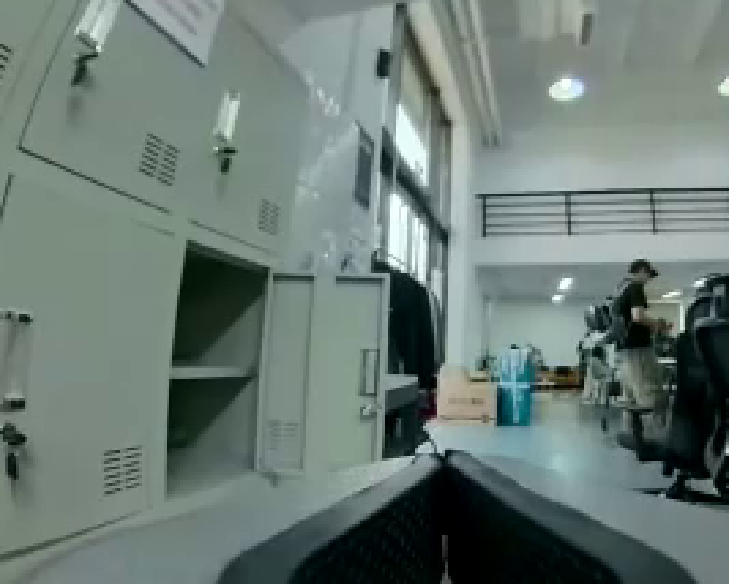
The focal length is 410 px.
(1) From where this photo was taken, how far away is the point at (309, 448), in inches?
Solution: about 32.2 inches
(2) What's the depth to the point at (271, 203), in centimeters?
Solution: about 86.6 centimeters
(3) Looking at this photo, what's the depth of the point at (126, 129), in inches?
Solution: about 20.9 inches
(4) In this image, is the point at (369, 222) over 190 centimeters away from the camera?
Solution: yes
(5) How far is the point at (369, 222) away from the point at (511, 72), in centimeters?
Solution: about 432.4 centimeters
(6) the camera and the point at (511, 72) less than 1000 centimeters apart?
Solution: yes
